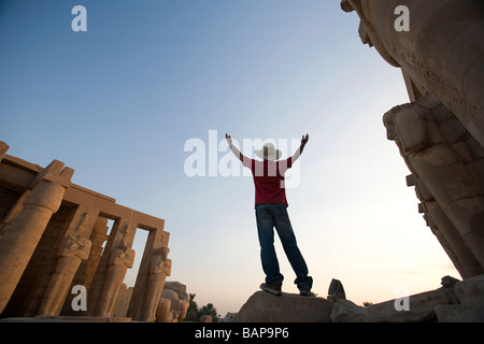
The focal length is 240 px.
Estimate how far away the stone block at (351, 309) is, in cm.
214.8
